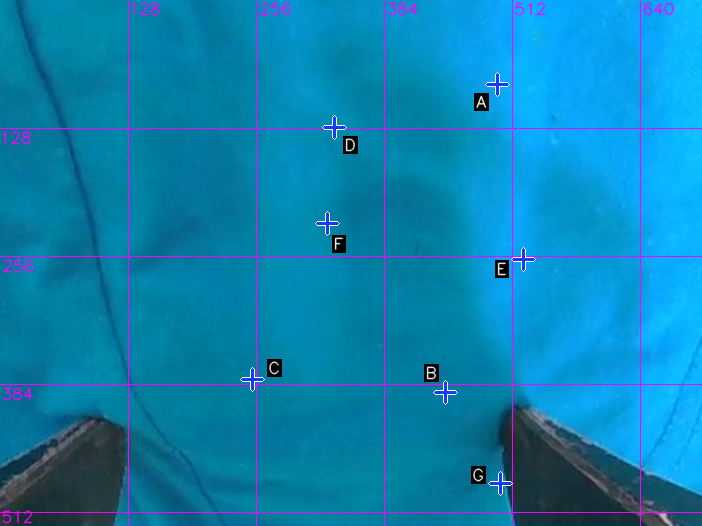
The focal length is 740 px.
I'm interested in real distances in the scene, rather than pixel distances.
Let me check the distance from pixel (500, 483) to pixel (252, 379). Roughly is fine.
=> 0.06 m
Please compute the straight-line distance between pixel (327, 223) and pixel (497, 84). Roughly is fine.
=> 0.04 m
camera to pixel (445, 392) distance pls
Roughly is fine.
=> 0.14 m
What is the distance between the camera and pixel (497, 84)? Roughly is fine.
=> 0.14 m
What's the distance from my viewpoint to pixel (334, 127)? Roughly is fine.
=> 0.13 m
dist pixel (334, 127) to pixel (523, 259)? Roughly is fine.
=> 0.04 m
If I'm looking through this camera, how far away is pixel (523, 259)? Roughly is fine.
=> 0.14 m
